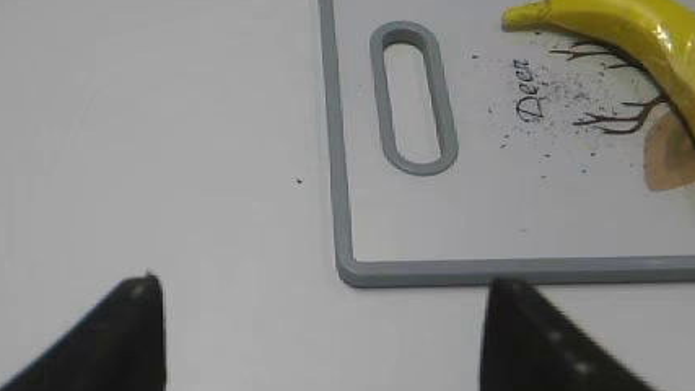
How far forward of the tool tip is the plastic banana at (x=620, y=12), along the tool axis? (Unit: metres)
0.335 m.
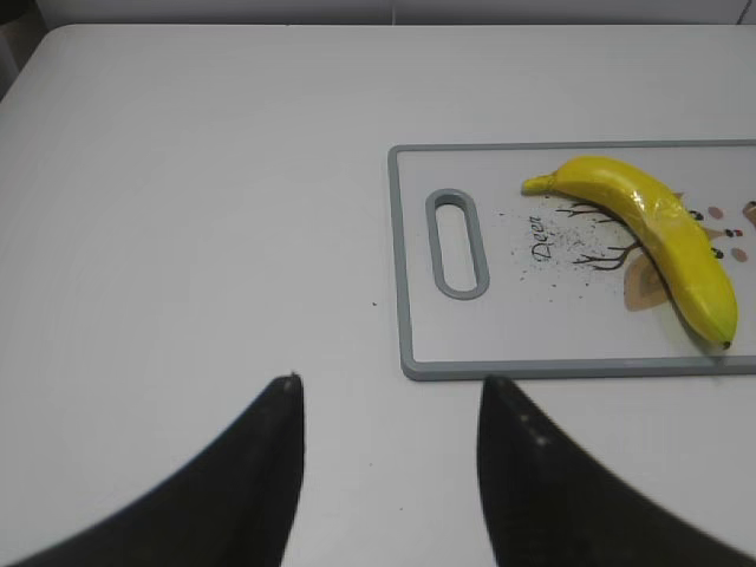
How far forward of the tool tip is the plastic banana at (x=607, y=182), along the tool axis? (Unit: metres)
0.336 m.
